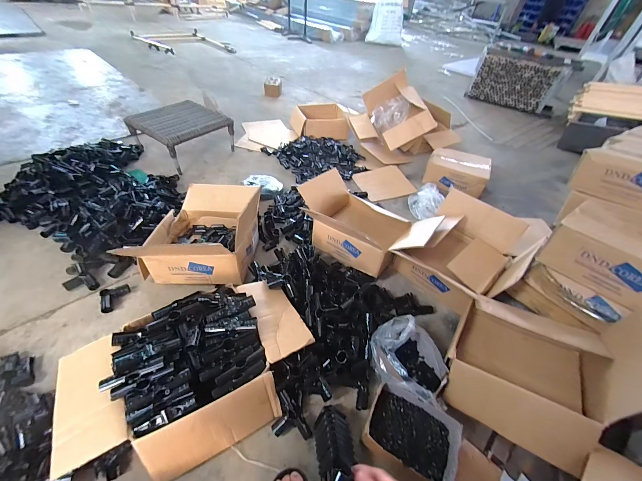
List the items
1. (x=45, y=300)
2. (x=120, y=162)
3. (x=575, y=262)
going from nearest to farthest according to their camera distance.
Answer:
(x=575, y=262), (x=45, y=300), (x=120, y=162)

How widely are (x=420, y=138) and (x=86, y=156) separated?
198.9 cm

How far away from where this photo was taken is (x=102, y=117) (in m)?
1.932

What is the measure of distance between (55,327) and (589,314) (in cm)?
158.6

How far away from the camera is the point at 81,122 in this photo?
1856 millimetres

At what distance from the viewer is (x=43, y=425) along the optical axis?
647 millimetres

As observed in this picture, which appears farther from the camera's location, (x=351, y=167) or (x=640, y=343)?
(x=351, y=167)

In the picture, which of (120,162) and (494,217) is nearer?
(494,217)

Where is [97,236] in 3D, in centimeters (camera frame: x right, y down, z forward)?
(-84.4, -1.6, 102.6)

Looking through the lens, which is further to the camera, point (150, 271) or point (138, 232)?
point (138, 232)

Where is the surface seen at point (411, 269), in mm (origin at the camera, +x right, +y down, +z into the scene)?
(353, 114, 1064)

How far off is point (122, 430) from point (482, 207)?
1297 mm

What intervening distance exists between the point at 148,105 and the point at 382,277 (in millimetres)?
2346

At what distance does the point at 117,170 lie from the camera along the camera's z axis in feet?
4.487

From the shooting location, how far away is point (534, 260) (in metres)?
0.880

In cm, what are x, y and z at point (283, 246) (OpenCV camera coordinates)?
(-16.6, 2.6, 118.9)

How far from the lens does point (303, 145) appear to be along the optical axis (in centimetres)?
177.2

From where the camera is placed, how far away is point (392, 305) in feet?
3.262

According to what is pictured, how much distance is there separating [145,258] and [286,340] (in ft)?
1.789

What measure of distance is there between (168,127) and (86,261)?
33.06 inches

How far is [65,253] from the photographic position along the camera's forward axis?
3.325 ft

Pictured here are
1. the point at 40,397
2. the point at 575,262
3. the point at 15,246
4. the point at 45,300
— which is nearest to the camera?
the point at 40,397

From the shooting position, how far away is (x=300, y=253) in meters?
0.958
